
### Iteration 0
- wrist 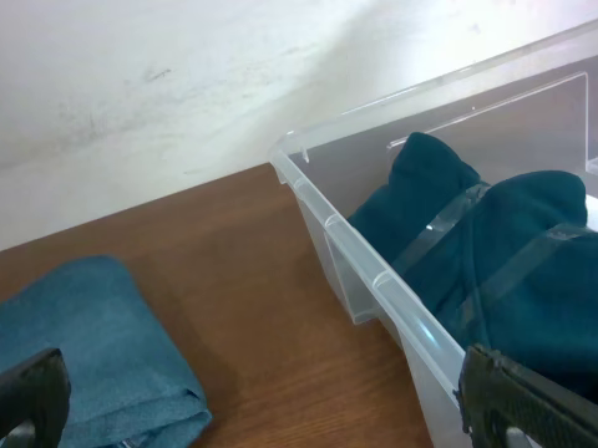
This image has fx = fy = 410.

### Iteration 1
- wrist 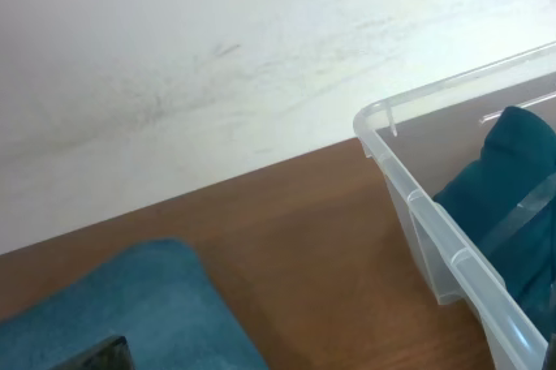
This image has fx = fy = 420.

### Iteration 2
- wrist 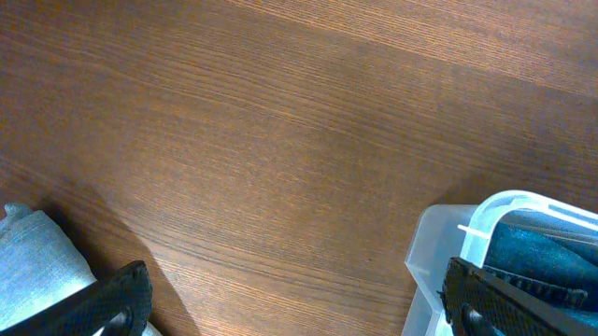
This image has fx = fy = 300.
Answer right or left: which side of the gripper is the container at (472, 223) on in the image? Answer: right
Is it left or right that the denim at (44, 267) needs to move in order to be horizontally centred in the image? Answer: right
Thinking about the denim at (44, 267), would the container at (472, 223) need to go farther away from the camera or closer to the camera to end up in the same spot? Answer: farther
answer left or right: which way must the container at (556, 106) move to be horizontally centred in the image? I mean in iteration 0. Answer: left
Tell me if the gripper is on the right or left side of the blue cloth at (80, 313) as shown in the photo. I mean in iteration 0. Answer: right
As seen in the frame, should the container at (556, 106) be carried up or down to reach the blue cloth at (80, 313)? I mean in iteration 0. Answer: down
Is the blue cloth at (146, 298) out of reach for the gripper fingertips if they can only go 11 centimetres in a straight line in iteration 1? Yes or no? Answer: yes
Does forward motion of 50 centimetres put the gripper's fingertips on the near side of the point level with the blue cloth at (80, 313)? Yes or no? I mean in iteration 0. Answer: no
